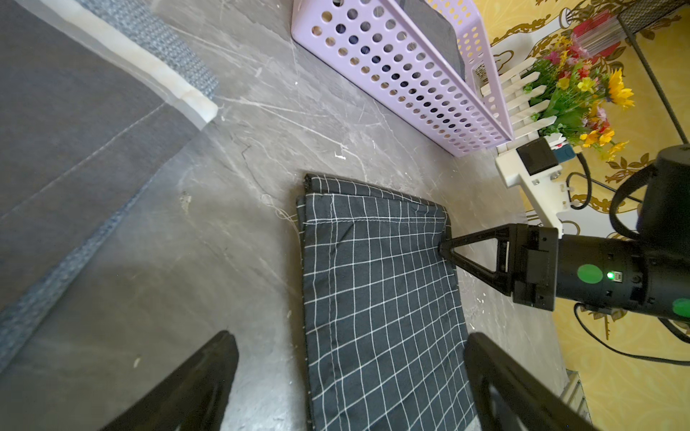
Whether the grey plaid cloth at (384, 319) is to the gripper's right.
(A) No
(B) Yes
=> B
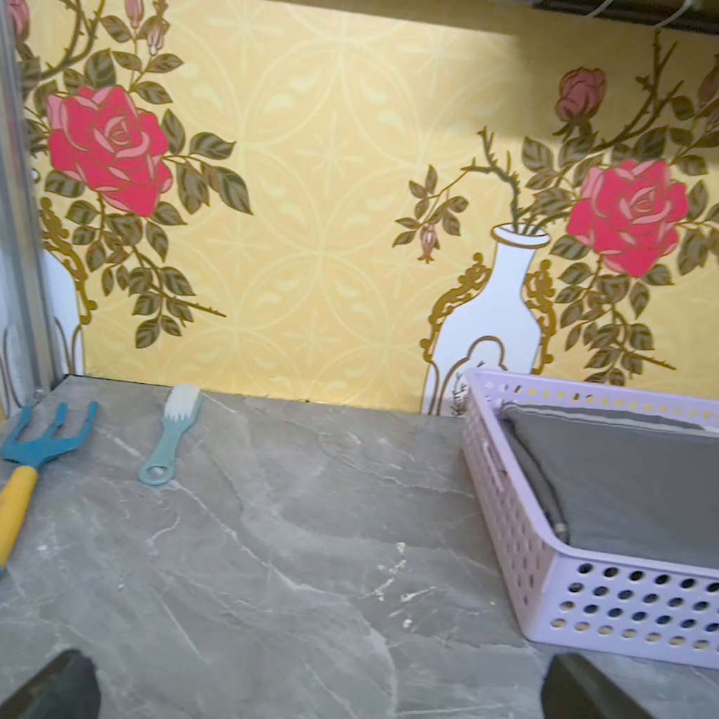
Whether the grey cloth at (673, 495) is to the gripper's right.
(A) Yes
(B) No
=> A
